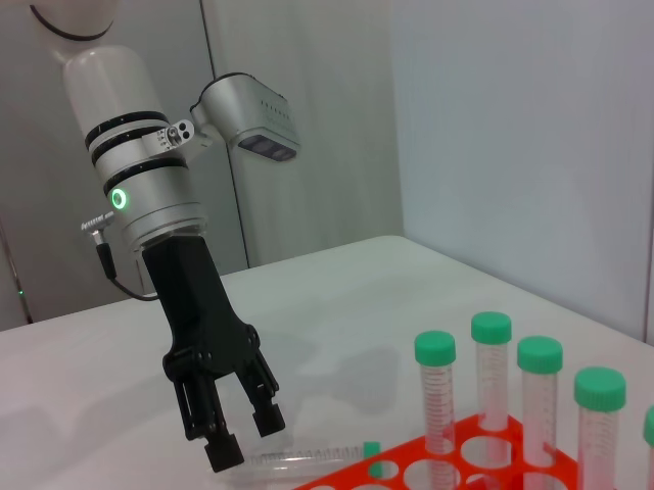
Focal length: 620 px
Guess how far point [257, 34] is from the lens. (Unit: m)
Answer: 1.69 m, roughly.
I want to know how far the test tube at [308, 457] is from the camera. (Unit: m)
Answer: Maybe 0.44 m.
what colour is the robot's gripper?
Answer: the gripper is black.
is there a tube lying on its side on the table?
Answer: yes, there is
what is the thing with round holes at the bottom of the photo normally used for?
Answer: holding test tubes upright
